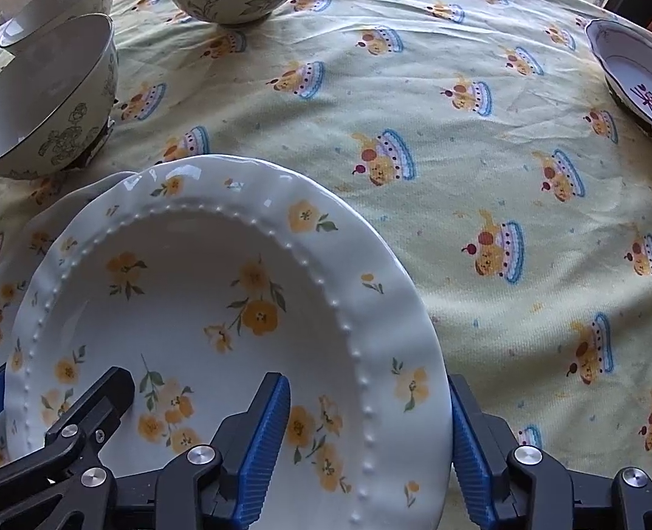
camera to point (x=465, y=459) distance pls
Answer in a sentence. I'd say 0.079 meters.
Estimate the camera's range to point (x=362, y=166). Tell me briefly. 0.207 meters.
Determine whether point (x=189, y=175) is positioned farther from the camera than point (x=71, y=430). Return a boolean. true
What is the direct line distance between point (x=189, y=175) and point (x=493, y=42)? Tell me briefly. About 0.266 meters, straight-line.
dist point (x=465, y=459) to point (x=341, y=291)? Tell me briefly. roughly 0.061 meters
